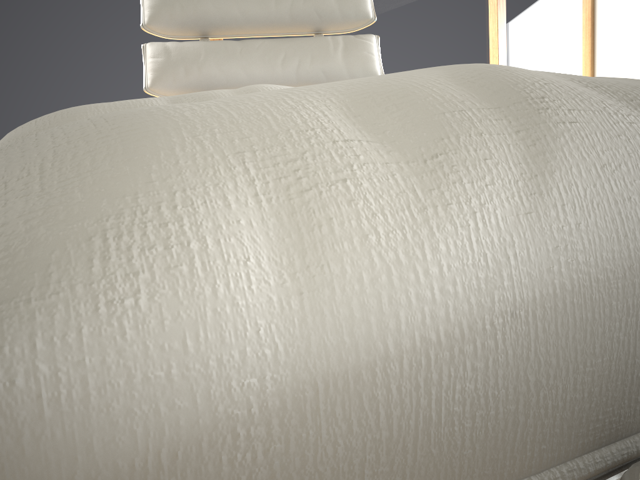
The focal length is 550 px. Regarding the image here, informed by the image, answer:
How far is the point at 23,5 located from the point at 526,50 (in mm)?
2862

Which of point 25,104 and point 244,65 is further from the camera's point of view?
point 25,104

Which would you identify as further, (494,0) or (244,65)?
(494,0)

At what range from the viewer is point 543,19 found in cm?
361

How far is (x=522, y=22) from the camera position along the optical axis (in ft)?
11.5

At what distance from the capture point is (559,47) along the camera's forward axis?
3.72 m

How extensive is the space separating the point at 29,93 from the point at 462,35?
7.62 ft

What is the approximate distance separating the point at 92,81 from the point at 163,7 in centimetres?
102

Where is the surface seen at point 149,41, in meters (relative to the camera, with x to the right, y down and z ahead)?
(-0.70, -0.74, 2.26)

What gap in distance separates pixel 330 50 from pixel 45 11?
1342 mm

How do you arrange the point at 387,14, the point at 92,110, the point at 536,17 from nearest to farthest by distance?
1. the point at 92,110
2. the point at 387,14
3. the point at 536,17

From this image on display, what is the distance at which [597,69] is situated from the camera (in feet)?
12.8

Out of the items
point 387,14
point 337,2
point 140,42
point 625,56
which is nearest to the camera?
point 337,2

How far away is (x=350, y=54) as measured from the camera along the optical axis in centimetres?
130

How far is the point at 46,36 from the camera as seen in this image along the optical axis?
6.75ft

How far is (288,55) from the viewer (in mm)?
1284

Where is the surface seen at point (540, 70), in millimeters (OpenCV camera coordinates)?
(1451, -1005, 3638)

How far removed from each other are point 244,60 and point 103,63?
1156 mm

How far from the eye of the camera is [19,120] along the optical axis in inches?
80.0

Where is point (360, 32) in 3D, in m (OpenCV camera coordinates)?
(0.21, -0.98, 2.83)

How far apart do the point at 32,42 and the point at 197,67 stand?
1146 mm

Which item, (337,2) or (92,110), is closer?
(92,110)

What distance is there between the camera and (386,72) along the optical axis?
2940mm
